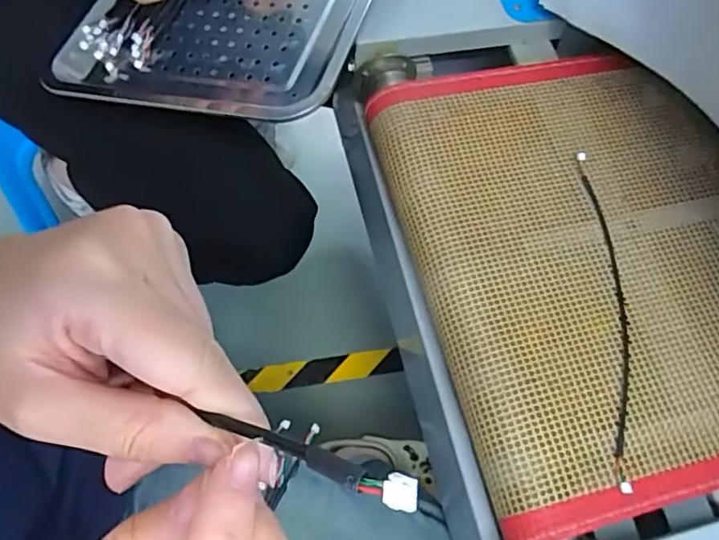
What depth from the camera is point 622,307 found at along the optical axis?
0.473 meters

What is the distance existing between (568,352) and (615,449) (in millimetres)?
77

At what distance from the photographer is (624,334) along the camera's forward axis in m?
0.463

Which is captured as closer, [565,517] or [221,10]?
[565,517]

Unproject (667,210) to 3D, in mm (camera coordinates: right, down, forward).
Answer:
(268, -52, 517)

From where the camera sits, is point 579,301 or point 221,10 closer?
point 579,301

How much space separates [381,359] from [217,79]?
0.614 meters

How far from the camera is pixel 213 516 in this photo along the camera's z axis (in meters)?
0.141

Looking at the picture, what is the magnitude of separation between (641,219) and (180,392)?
46.1 cm

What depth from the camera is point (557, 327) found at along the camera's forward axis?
1.541ft

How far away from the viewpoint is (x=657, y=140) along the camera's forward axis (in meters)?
0.554

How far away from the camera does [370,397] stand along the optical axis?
3.347 feet

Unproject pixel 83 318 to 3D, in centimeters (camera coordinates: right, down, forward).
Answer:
(-6.8, 1.2, 15.3)

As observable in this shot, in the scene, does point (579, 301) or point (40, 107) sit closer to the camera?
point (579, 301)

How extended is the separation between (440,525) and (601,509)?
0.201 metres

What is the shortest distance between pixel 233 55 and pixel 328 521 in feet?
1.389

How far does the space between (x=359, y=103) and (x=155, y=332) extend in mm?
498

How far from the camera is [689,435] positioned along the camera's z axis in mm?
433

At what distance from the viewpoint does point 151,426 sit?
15.8cm

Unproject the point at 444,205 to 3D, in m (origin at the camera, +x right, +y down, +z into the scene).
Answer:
(0.073, -0.056, 0.521)

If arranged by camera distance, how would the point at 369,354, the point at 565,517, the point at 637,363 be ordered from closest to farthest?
the point at 565,517 < the point at 637,363 < the point at 369,354

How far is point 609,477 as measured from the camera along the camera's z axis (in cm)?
41.5

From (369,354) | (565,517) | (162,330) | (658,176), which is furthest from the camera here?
(369,354)
